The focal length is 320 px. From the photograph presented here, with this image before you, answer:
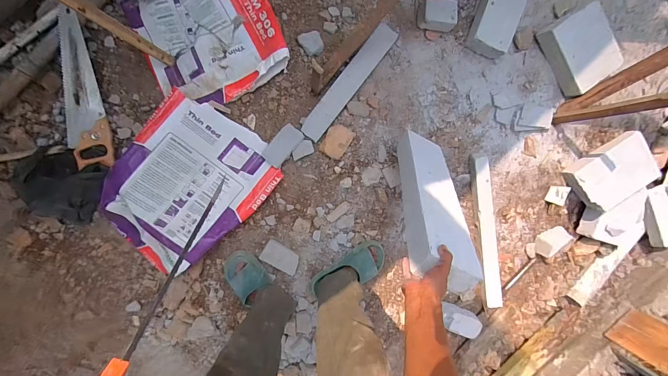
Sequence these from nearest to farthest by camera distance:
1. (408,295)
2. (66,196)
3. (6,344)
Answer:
1. (408,295)
2. (66,196)
3. (6,344)

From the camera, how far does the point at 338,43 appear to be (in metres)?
1.03

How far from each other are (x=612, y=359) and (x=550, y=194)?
2.444 feet

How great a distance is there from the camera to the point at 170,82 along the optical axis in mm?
984

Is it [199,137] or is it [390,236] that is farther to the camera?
[390,236]

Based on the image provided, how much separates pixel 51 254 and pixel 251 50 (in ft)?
2.95

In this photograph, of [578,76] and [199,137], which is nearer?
[199,137]

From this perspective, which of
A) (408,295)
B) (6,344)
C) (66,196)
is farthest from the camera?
(6,344)

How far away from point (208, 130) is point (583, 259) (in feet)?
5.25

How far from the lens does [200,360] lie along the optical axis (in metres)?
1.11

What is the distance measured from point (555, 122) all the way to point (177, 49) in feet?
4.33

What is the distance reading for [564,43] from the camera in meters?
1.10

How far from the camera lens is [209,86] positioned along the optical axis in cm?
98.5

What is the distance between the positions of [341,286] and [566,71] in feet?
3.56

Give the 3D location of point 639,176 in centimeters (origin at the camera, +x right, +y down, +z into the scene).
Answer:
(112.2, -4.4, 116.0)

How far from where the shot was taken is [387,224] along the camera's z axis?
3.793 feet

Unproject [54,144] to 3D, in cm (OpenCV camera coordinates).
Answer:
(-82.8, -12.7, 93.5)

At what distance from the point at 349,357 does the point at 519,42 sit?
115.3 cm

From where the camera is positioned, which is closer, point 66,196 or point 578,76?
point 66,196

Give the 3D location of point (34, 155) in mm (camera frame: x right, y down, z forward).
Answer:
(-847, -93, 894)

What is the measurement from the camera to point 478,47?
3.501ft

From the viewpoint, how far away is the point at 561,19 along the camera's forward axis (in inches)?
43.74

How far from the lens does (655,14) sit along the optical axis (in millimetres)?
1165
